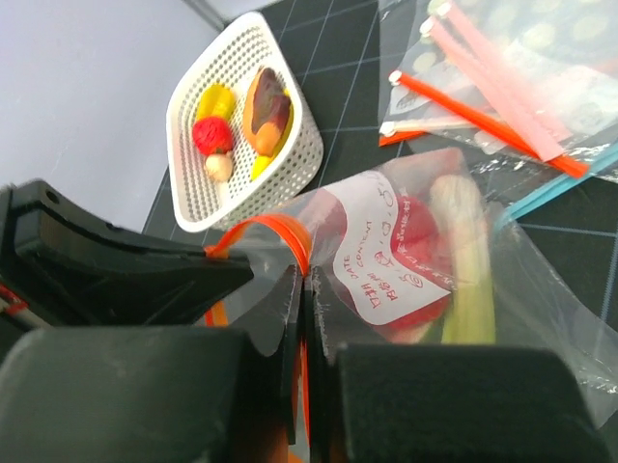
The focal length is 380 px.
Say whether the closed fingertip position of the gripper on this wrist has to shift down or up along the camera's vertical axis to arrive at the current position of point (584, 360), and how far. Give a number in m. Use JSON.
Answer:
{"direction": "down", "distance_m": 0.077}

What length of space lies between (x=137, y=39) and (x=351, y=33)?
0.463 m

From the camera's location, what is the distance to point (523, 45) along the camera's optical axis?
379 mm

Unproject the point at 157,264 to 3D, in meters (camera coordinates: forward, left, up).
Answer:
(0.190, 0.077, -0.017)

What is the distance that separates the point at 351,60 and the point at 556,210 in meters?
0.353

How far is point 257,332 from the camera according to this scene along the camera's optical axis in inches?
3.20

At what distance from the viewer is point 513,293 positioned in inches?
12.05

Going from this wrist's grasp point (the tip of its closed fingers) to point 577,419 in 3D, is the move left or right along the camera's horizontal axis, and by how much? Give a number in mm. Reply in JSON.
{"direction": "right", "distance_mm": 24}

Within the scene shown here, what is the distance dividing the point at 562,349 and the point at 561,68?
25.2 cm

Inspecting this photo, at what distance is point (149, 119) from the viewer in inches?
31.14

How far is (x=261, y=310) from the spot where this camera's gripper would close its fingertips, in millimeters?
54

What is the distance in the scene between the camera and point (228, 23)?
873 millimetres

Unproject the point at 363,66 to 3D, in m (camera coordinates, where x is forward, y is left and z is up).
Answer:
(0.523, -0.074, 0.229)

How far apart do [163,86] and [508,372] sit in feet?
2.955

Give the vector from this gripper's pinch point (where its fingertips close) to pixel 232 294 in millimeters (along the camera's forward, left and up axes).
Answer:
(80, 45, -21)

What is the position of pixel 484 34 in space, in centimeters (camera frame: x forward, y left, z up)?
(41.1, -19.1, 21.6)

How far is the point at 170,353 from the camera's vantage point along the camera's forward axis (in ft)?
0.109

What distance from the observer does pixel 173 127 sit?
64.0 centimetres

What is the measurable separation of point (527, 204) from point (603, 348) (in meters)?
0.126

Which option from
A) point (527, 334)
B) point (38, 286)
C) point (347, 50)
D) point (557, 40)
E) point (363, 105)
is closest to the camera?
point (38, 286)

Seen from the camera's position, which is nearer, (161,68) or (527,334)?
(527,334)

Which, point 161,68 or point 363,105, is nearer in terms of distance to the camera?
point 363,105

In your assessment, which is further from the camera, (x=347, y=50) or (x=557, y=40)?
(x=347, y=50)

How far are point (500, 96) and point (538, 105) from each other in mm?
38

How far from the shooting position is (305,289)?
0.123 m

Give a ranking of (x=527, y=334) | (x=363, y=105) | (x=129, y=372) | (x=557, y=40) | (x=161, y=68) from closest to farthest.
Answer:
(x=129, y=372) < (x=527, y=334) < (x=557, y=40) < (x=363, y=105) < (x=161, y=68)

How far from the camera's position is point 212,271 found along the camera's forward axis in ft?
0.691
